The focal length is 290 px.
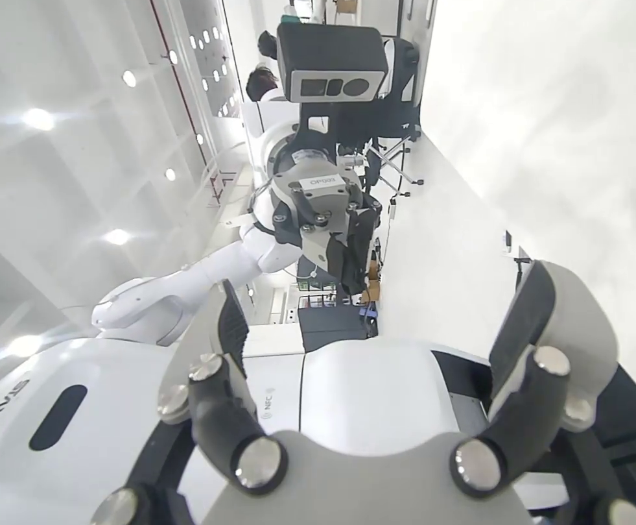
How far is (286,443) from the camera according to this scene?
6.5 cm

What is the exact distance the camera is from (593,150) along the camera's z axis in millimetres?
192

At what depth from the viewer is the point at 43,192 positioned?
4310mm

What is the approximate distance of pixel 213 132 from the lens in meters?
6.926

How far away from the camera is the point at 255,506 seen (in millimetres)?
58

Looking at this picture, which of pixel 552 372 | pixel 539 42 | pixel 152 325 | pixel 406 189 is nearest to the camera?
pixel 552 372

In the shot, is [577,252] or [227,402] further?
[577,252]

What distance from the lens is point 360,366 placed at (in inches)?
16.25

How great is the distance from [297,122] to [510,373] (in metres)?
0.275

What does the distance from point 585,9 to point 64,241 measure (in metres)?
5.543

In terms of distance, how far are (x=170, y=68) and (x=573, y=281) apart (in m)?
7.733

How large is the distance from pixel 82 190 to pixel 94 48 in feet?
6.916

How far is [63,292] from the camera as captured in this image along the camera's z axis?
14.882ft

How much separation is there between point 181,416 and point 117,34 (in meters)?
6.897

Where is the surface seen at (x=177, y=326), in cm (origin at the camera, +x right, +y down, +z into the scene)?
(-24.2, 11.4, 58.1)

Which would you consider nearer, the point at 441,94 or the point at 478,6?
the point at 478,6

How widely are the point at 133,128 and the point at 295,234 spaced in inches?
251.00

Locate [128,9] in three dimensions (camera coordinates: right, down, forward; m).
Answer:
(-2.974, -4.103, 5.319)

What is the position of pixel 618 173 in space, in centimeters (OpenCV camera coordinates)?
(22.0, -6.5, 17.3)

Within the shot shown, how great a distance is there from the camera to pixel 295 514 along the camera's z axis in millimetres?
55

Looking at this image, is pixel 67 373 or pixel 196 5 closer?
pixel 67 373

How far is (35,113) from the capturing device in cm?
423.8

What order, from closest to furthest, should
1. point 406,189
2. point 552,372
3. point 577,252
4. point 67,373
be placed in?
point 552,372 → point 577,252 → point 67,373 → point 406,189
